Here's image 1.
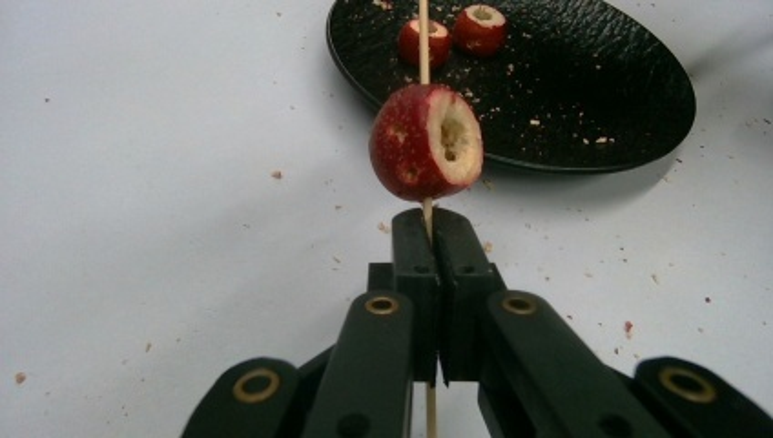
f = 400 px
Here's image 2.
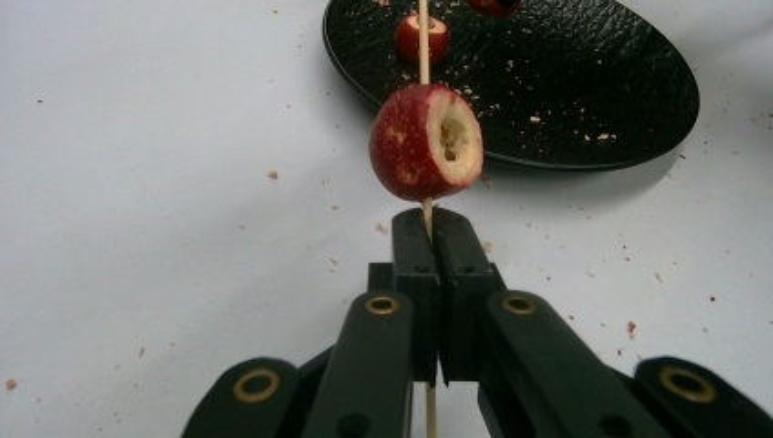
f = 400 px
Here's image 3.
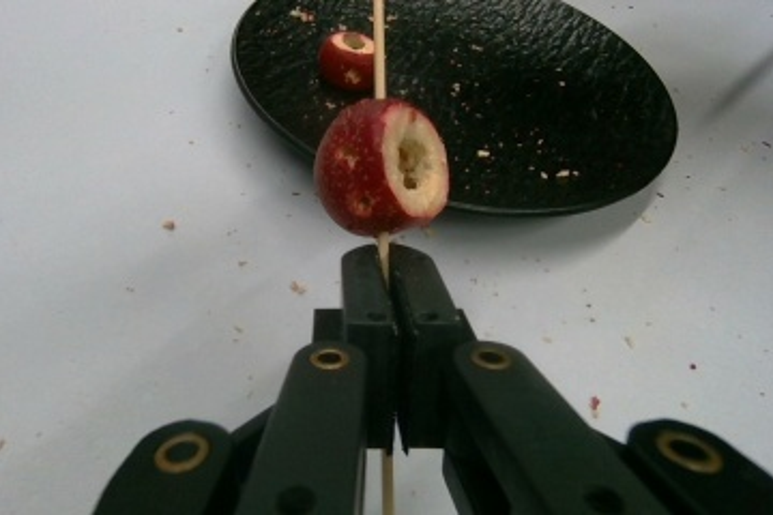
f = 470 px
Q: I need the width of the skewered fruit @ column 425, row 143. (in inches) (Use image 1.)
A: 1.0 inches.
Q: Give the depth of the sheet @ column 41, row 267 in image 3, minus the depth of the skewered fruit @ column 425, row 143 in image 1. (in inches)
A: 3.1 inches.
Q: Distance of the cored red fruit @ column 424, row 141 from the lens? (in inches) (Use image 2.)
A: 3.1 inches.
